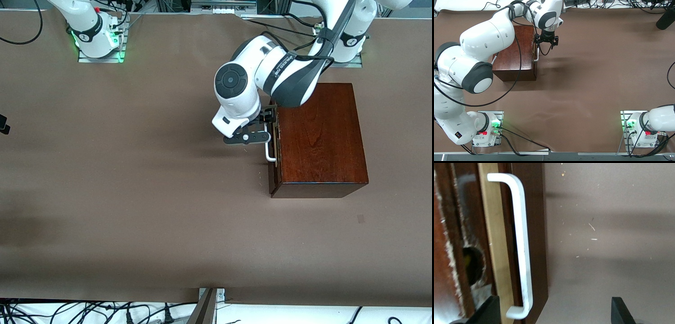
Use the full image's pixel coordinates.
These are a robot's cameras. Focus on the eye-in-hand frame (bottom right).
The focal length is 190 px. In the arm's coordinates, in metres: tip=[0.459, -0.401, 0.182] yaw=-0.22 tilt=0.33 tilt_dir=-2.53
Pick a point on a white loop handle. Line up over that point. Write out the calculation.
White loop handle: pixel (521, 252)
Spot straight below the gripper: (585, 230)
Gap right in the image ≈ -0.044 m
Gap up in the image ≈ 0.028 m (measured in the arm's xy plane; from this camera angle, the point appears below the landing spot)
Image right, in the arm's axes = (cos(yaw), sin(yaw)) = (cos(-0.22), sin(-0.22)) = (0.976, -0.218)
Image up, in the arm's axes = (-sin(yaw), cos(yaw)) = (0.218, 0.976)
Move = gap right · image right + gap up · image up = -0.044 · (0.976, -0.218) + 0.028 · (0.218, 0.976) = (-0.037, 0.037) m
Goal = tip + move = (0.459, -0.401) + (-0.037, 0.037) = (0.422, -0.364) m
Length of the move = √((-0.037)² + 0.037²) = 0.052 m
Lined up before the move (within 0.02 m)? 0.052 ≥ 0.02, so no
